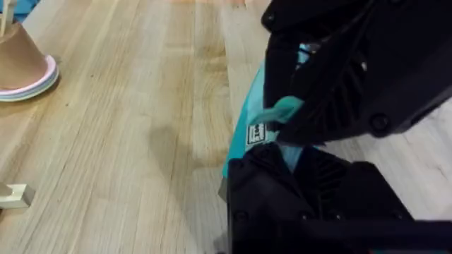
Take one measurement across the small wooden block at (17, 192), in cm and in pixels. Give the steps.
Physical size: about 2.0 cm
Edges: (17, 184), (17, 207)
Apparent size = 207 - 184 = 23 px
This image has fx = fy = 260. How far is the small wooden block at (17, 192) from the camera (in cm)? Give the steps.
Depth = focal length * physical size / apparent size = 260 * 2.0 / 23 = 22.6 cm
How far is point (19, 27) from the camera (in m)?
0.27
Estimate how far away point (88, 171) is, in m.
0.25
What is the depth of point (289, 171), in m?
0.12
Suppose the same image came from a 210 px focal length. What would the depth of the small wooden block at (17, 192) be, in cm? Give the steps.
Depth = focal length * physical size / apparent size = 210 * 2.0 / 23 = 18.3 cm
